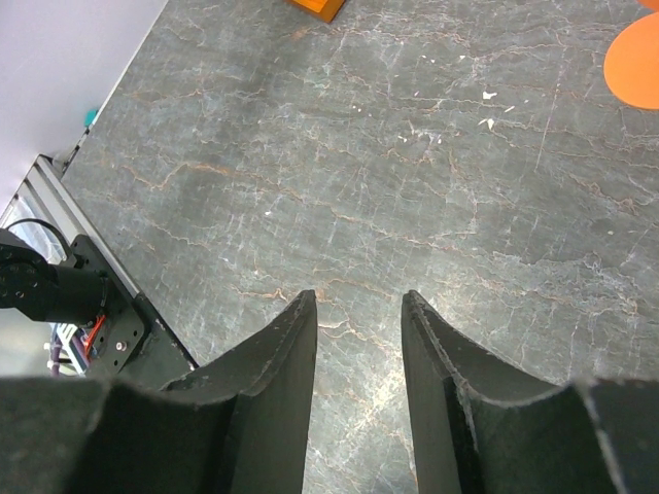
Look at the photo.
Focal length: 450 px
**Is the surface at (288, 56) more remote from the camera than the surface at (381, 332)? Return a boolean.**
True

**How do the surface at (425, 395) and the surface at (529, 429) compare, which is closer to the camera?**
surface at (529, 429)

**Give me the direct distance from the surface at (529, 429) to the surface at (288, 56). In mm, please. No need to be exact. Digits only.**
492

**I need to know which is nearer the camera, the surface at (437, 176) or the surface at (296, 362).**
surface at (296, 362)

